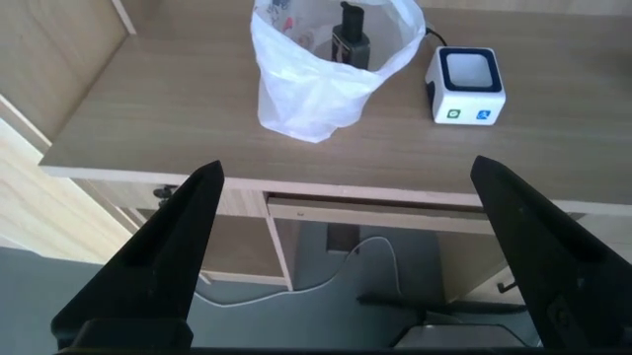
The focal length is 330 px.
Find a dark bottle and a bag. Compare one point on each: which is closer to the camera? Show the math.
Dark bottle: at (350, 40), depth ≈ 45.9 cm
Bag: at (314, 90), depth ≈ 38.5 cm
Depths: 38.5 < 45.9
Closer to the camera: bag
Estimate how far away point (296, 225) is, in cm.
98.8
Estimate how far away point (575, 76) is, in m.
0.57
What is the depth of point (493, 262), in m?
0.74
